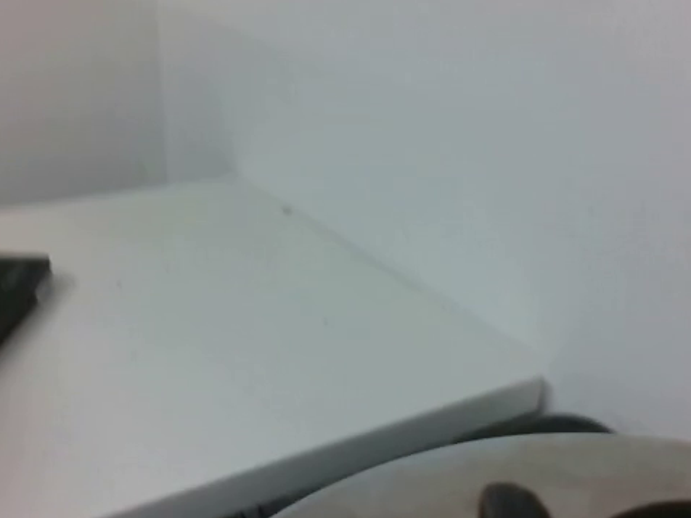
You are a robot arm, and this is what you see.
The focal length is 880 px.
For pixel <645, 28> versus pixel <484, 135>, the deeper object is pixel <484, 135>.
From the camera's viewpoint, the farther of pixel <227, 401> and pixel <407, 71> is pixel <407, 71>.
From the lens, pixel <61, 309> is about 81.6 centimeters away.
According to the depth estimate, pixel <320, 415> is 66.3 centimeters from the camera.
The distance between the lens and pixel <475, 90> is 71.5 centimeters.
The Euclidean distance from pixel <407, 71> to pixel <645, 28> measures 26.1 centimeters.
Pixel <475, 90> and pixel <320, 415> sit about 28.5 centimeters from each other.
